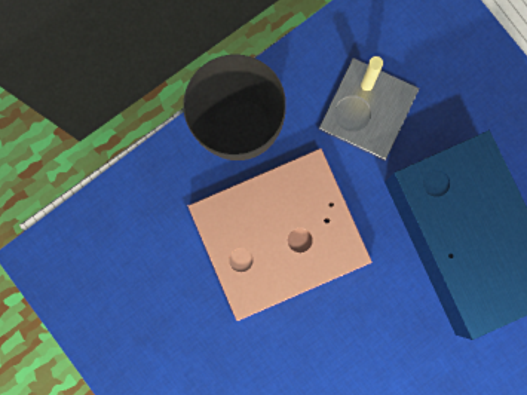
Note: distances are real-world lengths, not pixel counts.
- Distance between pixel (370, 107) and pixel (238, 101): 134 millimetres
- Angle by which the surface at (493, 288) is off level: 0 degrees
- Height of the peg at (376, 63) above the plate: 66 millimetres
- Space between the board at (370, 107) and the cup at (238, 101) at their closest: 45 millimetres
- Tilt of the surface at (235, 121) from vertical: 90 degrees
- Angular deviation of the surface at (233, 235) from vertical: 90 degrees
